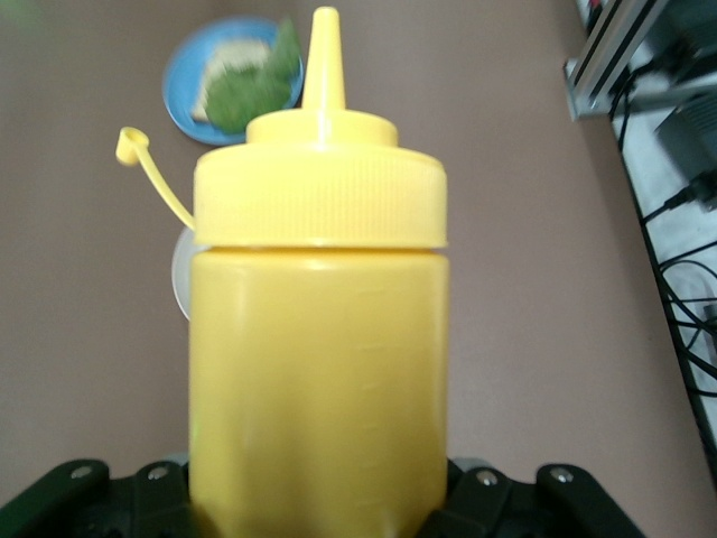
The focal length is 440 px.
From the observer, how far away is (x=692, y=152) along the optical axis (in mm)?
490

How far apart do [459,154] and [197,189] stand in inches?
19.99

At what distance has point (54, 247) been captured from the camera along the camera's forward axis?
58.3cm

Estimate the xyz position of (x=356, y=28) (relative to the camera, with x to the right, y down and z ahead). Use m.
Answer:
(-0.006, -0.352, 0.626)

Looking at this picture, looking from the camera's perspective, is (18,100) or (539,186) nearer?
(539,186)

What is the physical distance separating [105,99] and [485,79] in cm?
55.2

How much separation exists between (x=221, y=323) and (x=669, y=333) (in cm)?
53.8

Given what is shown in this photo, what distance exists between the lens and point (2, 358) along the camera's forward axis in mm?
547

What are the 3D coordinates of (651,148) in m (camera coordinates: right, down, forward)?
(0.362, -0.153, 0.535)

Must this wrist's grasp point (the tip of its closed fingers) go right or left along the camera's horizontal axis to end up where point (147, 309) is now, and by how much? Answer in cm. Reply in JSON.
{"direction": "left", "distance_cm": 25.9}

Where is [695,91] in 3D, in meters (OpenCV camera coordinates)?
(0.411, -0.221, 0.529)

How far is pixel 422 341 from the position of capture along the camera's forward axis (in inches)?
3.37

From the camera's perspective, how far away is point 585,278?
19.59 inches

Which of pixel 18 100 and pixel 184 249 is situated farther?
pixel 18 100

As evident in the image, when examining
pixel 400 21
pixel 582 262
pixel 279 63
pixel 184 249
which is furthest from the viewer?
pixel 400 21

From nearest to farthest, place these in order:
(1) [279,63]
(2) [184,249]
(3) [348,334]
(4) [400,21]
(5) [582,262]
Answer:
(3) [348,334] < (5) [582,262] < (2) [184,249] < (1) [279,63] < (4) [400,21]

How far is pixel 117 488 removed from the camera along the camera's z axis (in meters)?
0.10

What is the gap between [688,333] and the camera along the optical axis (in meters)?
0.47

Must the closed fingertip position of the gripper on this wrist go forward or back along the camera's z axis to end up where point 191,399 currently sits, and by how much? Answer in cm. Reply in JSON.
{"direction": "back", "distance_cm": 7.4}

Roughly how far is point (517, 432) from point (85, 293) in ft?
1.81

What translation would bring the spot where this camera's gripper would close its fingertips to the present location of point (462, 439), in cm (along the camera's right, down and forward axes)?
(11.9, 12.2, 30.2)

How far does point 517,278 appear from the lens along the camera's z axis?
0.51m

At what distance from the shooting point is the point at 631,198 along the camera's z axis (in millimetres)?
516

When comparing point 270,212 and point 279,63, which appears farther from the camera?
point 279,63

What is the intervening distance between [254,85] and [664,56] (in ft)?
1.71

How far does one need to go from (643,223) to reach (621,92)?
17.6cm

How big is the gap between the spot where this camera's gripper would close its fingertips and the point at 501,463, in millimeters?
362
